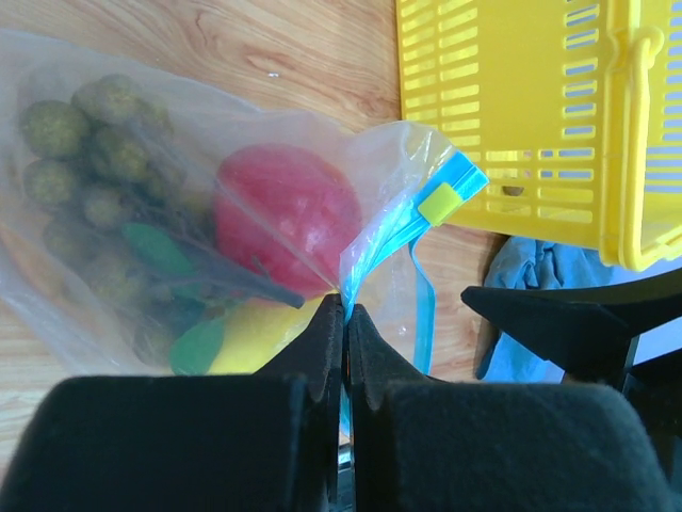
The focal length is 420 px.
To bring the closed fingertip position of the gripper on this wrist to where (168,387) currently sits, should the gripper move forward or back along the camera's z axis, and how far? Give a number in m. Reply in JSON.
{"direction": "back", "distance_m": 0.115}

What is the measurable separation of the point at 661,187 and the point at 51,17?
2.045 ft

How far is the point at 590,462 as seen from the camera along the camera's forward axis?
0.03m

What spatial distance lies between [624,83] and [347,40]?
249 millimetres

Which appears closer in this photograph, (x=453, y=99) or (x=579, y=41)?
(x=579, y=41)

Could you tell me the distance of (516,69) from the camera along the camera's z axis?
13.23 inches

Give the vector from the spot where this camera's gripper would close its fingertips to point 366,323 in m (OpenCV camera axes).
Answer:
(0.006, 0.000, -0.031)

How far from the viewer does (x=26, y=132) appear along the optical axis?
24.8 centimetres

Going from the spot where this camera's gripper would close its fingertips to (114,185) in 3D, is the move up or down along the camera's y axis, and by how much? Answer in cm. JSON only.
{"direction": "up", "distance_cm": 6.8}

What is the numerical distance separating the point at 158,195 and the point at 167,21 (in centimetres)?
12.9

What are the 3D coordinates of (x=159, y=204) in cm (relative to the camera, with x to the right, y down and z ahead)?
(-12.8, -3.8, 28.2)

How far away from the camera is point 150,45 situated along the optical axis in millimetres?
292

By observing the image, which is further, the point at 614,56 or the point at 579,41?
the point at 579,41

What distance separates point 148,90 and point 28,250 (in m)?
0.13

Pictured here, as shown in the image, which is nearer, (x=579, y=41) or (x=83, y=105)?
(x=83, y=105)

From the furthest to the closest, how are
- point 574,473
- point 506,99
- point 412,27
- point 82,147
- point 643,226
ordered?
1. point 412,27
2. point 643,226
3. point 506,99
4. point 82,147
5. point 574,473

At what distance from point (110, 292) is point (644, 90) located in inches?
14.44

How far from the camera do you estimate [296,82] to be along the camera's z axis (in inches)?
14.71

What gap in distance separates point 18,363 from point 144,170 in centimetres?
14.6

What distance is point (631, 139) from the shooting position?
273 mm

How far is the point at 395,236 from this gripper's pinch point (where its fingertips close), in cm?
3.3

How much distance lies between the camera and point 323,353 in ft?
0.31

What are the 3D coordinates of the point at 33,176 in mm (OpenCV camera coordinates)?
(-191, -51, 250)

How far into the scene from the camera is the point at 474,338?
61.0 centimetres

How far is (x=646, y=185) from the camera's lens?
0.52 metres

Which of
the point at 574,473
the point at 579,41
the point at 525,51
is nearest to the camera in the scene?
the point at 574,473

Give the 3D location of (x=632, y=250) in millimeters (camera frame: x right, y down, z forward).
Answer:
(197, -7, 284)
